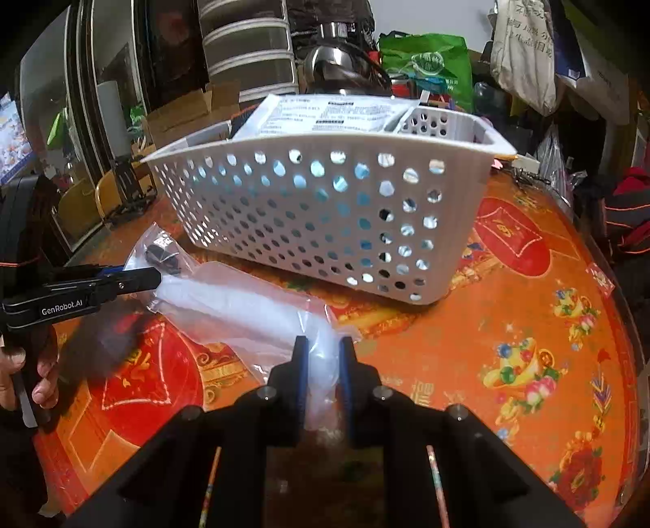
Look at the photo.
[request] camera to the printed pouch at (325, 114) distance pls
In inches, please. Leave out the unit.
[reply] 7.0
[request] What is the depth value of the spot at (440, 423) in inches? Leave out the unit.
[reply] 2.5
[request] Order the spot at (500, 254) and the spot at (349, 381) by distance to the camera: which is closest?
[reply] spot at (349, 381)
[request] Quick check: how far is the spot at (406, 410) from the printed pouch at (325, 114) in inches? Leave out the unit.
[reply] 8.4
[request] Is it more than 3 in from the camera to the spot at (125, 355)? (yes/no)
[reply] Yes
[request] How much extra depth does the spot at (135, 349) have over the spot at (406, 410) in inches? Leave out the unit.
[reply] 4.2
